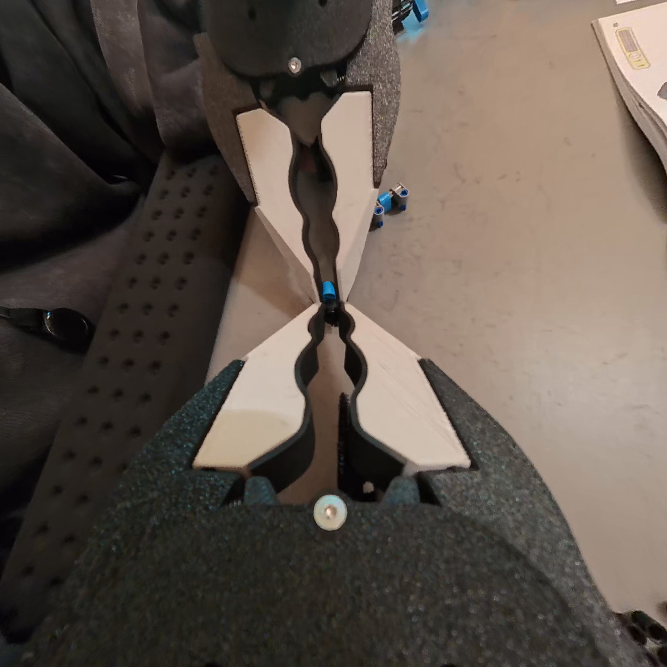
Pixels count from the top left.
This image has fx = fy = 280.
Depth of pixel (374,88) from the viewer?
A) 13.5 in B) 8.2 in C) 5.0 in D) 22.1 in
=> C)
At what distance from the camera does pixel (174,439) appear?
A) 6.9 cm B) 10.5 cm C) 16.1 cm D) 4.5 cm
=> A)
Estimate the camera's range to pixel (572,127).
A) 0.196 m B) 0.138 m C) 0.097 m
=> A)
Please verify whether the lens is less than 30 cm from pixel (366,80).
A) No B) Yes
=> B)
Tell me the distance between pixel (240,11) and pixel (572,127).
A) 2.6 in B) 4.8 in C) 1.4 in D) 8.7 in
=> D)
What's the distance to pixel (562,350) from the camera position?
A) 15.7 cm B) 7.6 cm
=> A)
